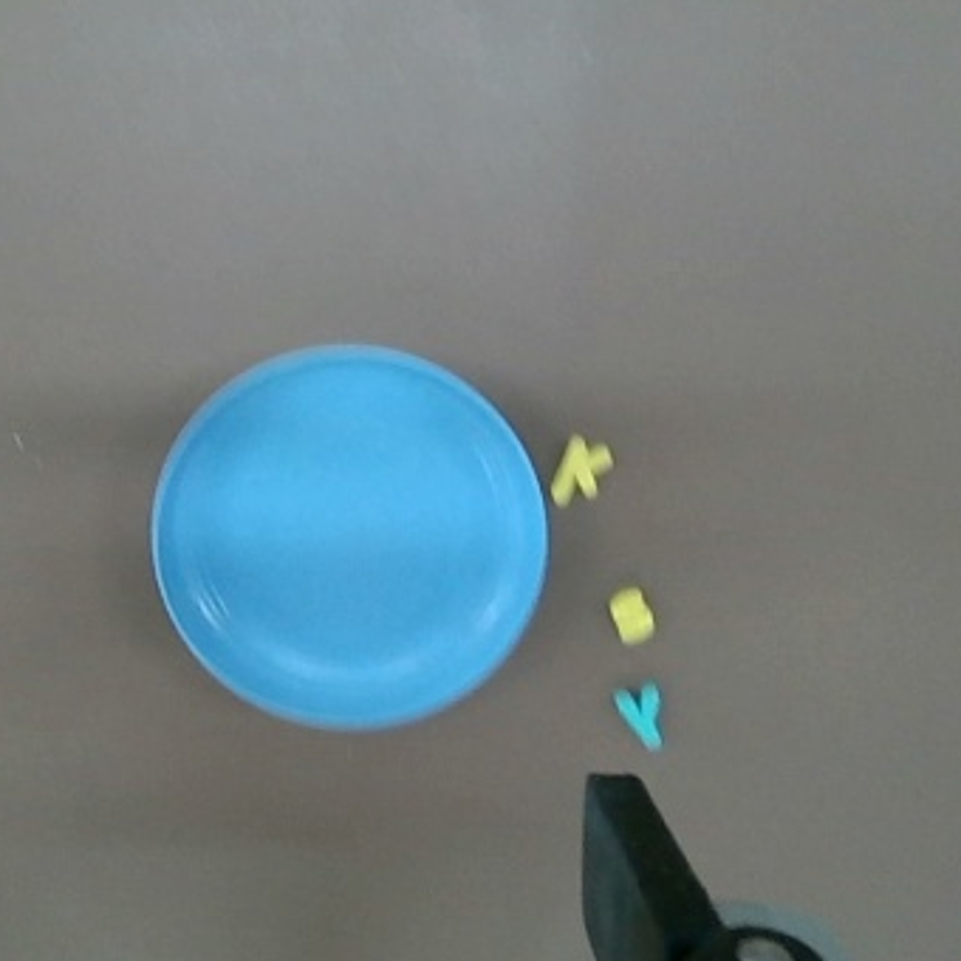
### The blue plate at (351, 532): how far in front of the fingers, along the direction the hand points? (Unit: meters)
0.406 m

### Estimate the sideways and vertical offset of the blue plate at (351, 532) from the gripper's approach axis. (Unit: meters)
Right 0.019 m / down 0.050 m

